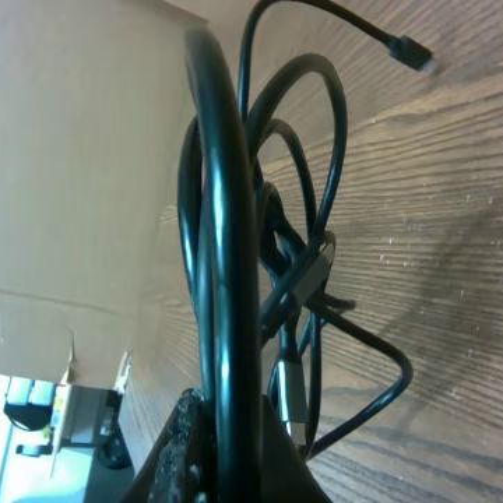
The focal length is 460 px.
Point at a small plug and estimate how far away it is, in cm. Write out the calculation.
Pixel: (410, 53)
Endpoints: (390, 42), (435, 66)
Span in the image = sqrt((435 - 390)^2 + (66 - 42)^2) = 51 px
Physical span ≈ 3.0 cm
Distance from the camera = focal length * physical span / span in the image = 460 * 3.0 / 51 = 27.1 cm
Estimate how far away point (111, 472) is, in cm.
316.7
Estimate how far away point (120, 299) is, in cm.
87.7
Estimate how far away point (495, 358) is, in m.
0.183
